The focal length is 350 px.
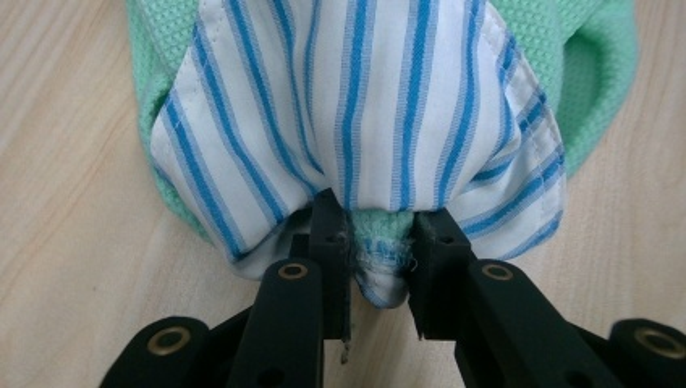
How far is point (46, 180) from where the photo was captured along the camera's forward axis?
119 mm

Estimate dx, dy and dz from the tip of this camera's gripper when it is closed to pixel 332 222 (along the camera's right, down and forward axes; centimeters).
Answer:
(-1.2, -0.1, -3.1)

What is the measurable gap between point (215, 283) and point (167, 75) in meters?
0.064

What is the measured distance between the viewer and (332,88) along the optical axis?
76 millimetres

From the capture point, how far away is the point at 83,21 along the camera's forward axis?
0.430 ft

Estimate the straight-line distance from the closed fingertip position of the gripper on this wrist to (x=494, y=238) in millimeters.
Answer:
37

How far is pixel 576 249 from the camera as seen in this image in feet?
0.387

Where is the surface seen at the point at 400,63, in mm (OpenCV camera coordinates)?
(12, -27, 74)

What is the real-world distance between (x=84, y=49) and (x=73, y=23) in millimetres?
12

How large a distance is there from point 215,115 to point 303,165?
2.6cm

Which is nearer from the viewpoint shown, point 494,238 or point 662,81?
point 494,238

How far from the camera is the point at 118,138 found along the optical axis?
0.400 ft

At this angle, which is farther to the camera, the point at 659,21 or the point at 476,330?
the point at 659,21

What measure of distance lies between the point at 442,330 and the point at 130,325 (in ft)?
0.313

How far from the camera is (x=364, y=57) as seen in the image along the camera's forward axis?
0.074 m

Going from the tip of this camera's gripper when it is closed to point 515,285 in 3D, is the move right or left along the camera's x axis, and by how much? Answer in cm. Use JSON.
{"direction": "right", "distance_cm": 2.3}

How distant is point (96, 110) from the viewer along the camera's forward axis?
0.407ft

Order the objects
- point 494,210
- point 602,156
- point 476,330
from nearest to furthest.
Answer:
point 476,330 < point 494,210 < point 602,156

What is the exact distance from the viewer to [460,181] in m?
0.083

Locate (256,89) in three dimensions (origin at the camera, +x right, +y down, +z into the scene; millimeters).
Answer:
(-22, -27, 90)

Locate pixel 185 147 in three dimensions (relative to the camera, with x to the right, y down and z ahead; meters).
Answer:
(-0.040, -0.012, 0.088)

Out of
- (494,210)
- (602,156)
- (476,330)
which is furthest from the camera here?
(602,156)

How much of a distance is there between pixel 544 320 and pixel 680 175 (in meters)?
0.113

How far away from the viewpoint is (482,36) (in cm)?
8.1

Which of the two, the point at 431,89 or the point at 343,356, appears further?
the point at 343,356

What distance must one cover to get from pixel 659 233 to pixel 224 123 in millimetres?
146

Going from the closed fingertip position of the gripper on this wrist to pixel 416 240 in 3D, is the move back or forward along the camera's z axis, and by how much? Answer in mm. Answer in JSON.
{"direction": "back", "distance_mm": 29}
